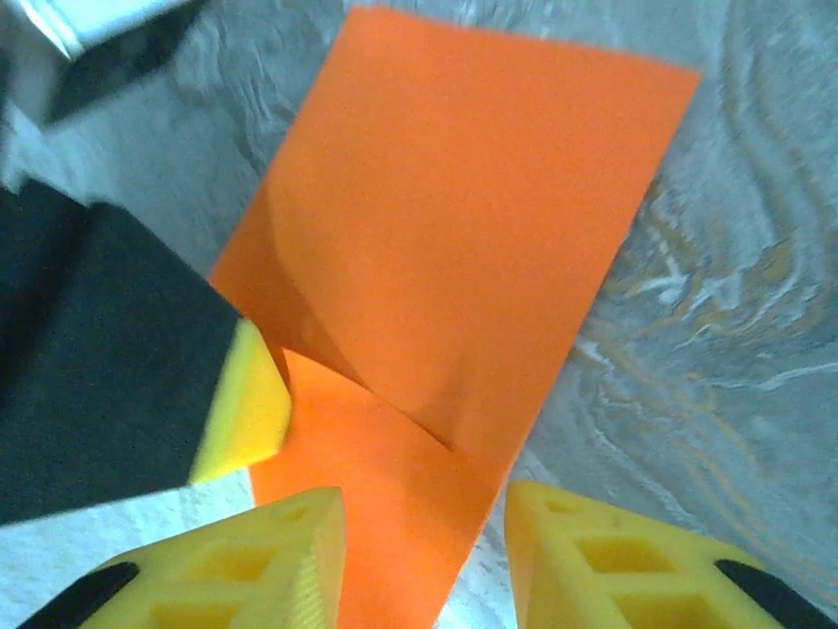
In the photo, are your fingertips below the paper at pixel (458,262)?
yes

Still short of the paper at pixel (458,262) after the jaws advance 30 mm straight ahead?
yes

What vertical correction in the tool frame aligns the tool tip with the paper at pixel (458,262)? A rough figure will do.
up 28 mm

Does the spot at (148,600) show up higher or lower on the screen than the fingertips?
lower

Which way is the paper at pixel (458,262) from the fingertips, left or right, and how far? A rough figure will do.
right 9 mm

